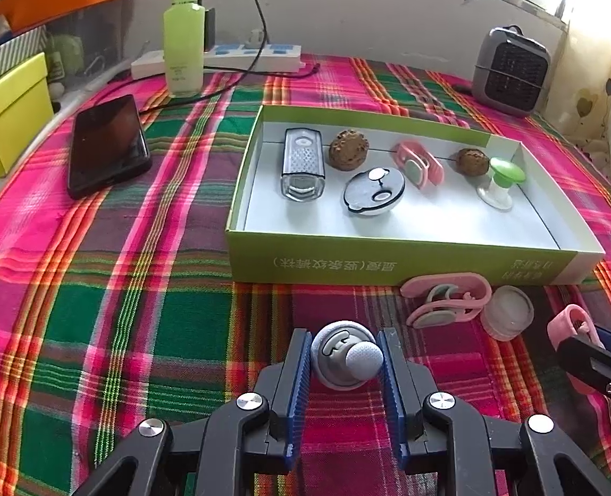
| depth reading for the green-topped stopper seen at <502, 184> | 219 millimeters. |
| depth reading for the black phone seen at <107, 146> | 238 millimeters. |
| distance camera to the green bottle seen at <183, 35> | 283 millimeters. |
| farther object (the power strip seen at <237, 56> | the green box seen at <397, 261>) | The power strip. |
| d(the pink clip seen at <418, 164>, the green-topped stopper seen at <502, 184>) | 70 millimeters. |
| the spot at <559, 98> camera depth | 538 millimeters. |
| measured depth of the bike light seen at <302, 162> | 204 millimeters. |
